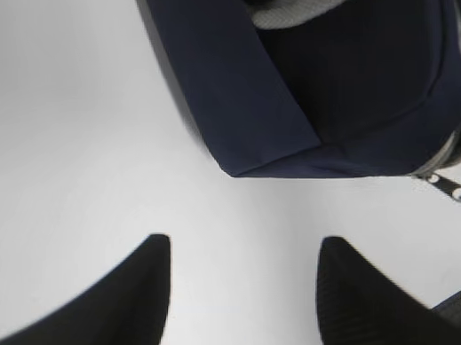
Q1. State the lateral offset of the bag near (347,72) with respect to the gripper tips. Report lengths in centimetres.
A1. Right by 4.4 centimeters.

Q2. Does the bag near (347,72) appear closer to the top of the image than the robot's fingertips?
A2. Yes.

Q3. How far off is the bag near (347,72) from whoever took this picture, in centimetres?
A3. Around 19.2 centimeters.

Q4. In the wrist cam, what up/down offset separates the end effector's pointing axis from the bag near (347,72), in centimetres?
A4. Up by 4.2 centimeters.

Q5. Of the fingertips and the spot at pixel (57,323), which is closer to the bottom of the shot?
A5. The spot at pixel (57,323).

